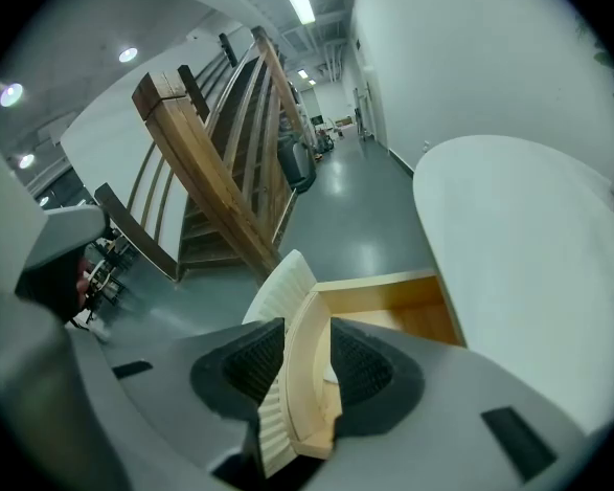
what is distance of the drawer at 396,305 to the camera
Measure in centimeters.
approximately 25 cm
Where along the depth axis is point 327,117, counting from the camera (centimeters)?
approximately 368 cm
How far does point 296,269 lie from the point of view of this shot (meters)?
approximately 0.21 m
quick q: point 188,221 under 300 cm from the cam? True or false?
true
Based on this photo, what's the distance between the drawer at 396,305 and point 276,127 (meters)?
approximately 1.97 m
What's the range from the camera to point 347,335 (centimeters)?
approximately 9 cm
